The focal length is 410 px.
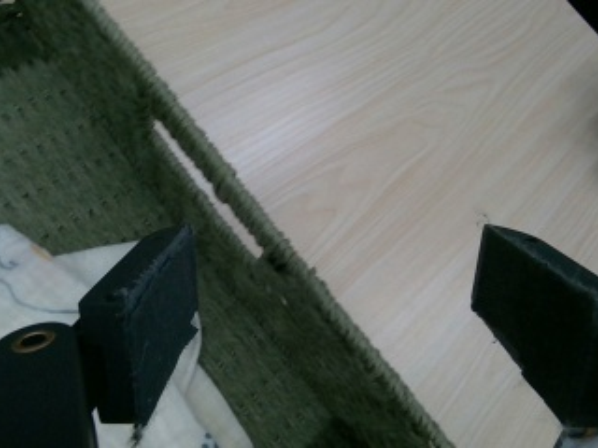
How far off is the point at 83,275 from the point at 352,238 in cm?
17.6

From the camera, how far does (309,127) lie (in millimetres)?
317

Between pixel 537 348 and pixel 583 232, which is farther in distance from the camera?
pixel 583 232

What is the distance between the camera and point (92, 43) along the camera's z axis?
7.40 inches

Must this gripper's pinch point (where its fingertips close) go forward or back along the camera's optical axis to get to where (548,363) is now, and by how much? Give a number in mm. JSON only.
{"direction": "back", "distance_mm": 38}

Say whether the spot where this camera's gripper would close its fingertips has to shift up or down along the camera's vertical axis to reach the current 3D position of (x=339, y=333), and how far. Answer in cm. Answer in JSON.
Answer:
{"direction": "down", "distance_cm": 3.4}

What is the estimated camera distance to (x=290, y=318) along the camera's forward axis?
194 mm

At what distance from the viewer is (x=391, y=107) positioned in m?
0.352

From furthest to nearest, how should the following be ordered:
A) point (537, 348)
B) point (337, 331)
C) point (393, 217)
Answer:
point (393, 217)
point (337, 331)
point (537, 348)

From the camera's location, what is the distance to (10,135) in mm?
240

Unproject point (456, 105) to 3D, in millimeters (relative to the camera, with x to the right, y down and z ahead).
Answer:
(149, -112, 380)

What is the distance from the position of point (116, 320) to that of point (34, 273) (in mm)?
168

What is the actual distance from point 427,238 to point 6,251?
0.274 metres

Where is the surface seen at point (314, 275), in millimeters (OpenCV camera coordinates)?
(6, 19, 151)

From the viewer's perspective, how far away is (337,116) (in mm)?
329

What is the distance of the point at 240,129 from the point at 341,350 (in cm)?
19.0

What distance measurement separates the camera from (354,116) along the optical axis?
335 mm

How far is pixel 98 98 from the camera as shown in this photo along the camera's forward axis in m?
0.233

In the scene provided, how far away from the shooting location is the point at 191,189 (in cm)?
19.8

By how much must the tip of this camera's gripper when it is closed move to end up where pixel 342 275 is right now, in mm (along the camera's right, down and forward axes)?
(21, 29, 174)

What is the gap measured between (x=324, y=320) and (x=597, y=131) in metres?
0.445

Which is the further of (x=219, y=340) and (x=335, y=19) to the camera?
(x=335, y=19)

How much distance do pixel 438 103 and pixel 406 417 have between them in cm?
30.1

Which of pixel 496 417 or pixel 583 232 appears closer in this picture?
pixel 496 417

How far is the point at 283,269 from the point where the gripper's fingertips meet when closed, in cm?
4.9

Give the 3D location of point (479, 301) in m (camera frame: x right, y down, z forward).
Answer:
(0.044, 0.019, 0.097)

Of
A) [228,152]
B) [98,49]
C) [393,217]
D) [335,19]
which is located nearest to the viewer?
[98,49]
